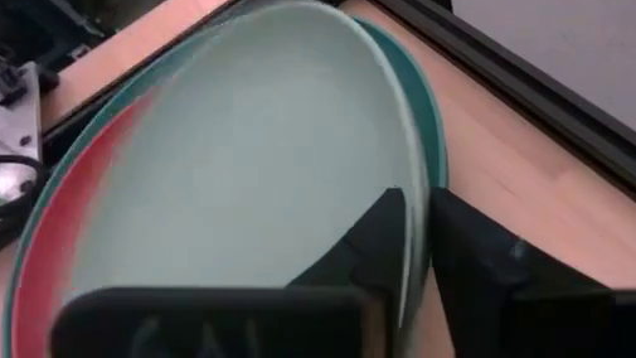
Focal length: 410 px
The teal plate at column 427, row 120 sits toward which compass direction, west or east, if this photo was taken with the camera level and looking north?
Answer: East
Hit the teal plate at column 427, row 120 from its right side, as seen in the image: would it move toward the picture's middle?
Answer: Yes
